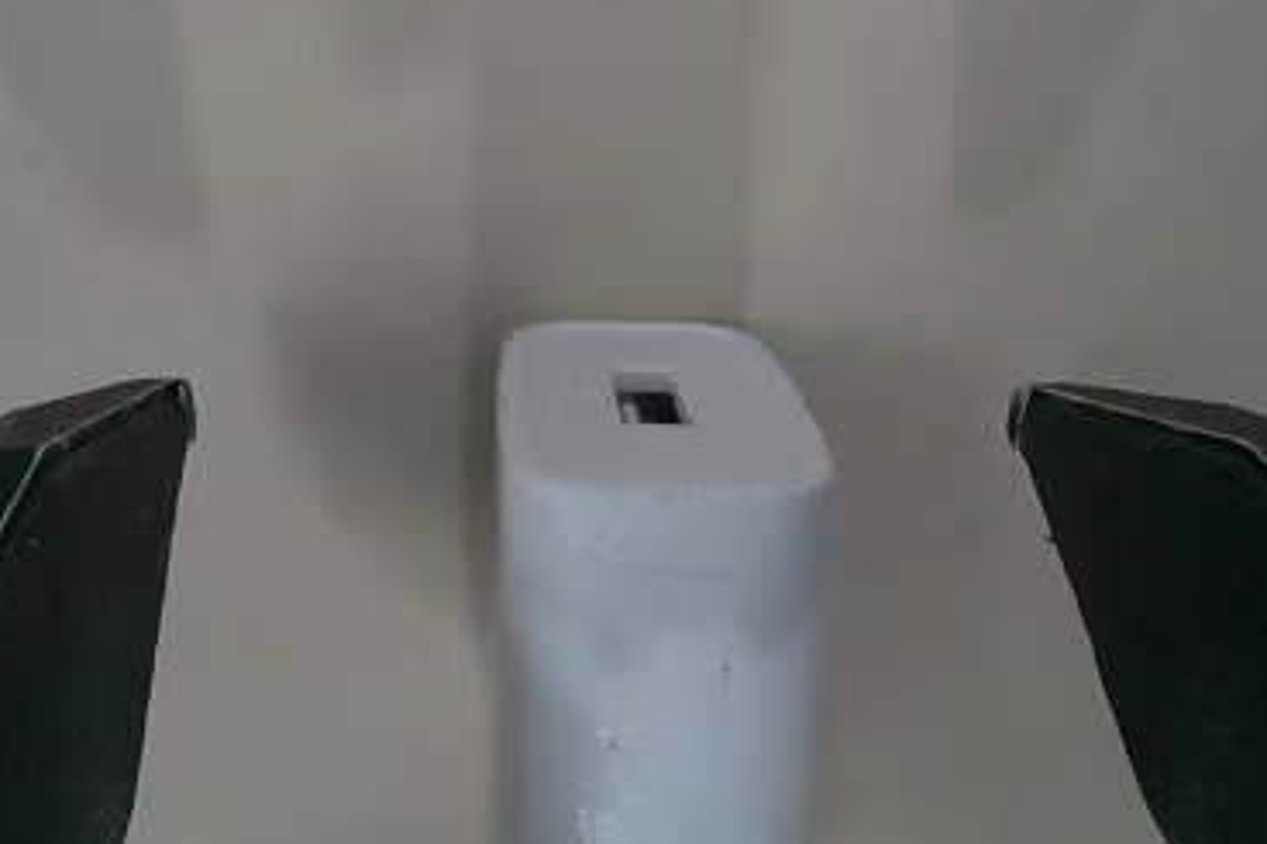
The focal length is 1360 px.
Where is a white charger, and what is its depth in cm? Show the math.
Pixel: (662, 456)
Edges: (502, 696), (812, 698)
Size in pixels = √((812 − 502)² + (698 − 696)²) = 310 px
Real size ≈ 2.1 cm
Depth = focal length × real size ÷ size in pixels = 1360 × 2.1 ÷ 310 = 9.2 cm
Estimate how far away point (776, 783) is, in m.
0.093
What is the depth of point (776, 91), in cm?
11.6
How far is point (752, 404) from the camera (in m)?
0.102
